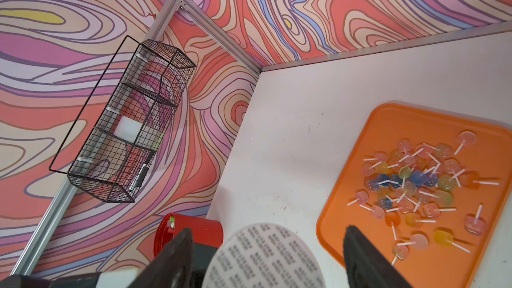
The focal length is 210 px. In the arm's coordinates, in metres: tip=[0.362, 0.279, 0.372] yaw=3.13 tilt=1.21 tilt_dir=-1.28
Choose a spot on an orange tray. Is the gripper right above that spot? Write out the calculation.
Orange tray: pixel (438, 270)
Going straight down, the gripper lands at: (271, 238)
Gap right in the picture ≈ 0.032 m
Gap up in the picture ≈ 0.004 m
Picture right, in the arm's axes = (cos(yaw), sin(yaw)) = (cos(3.13), sin(3.13)) = (-1.000, 0.012)
Picture up, in the arm's axes = (-sin(yaw), cos(yaw)) = (-0.012, -1.000)
Move = gap right × picture right + gap up × picture up = 0.032 × (-1.000, 0.012) + 0.004 × (-0.012, -1.000) = (-0.032, -0.004) m
Target = tip + move = (0.362, 0.279) + (-0.032, -0.004) = (0.330, 0.275) m
Distance to move = √((-0.032)² + (-0.004)²) = 0.032 m
Lined up (within 0.02 m)? 0.032 ≥ 0.02, so no
